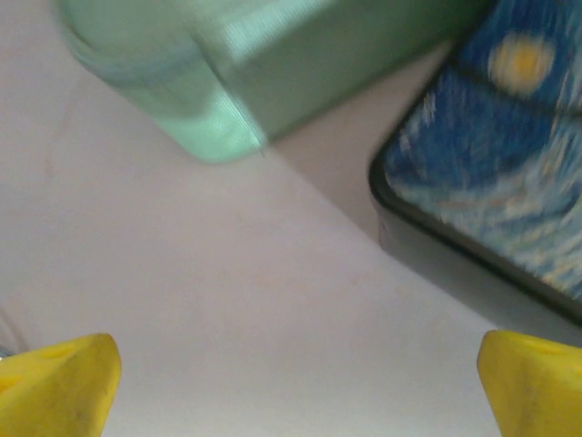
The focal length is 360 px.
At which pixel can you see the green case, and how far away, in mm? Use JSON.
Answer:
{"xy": [274, 74], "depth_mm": 158}

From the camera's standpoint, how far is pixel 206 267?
0.208 m

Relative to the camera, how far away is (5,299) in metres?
0.237

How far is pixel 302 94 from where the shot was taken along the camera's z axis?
0.606 feet

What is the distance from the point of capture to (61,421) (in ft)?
0.240

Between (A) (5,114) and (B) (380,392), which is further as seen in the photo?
(A) (5,114)

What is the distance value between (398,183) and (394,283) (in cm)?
8.9

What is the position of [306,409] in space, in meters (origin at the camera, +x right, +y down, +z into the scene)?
(0.007, 0.095, 0.174)

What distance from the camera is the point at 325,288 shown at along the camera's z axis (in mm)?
188

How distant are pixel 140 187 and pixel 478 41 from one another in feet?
0.670

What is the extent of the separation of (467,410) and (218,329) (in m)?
0.127

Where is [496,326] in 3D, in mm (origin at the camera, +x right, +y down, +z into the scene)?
(95, 51, 164)

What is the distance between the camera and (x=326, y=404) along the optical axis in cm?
17.3

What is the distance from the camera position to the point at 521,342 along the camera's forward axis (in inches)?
3.18

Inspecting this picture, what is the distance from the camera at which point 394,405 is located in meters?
0.166

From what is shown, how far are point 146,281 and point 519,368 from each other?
0.194m

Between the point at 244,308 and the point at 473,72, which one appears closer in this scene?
the point at 473,72

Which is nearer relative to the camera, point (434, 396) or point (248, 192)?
point (434, 396)

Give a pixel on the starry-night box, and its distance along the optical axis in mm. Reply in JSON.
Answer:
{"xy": [491, 174], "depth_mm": 101}
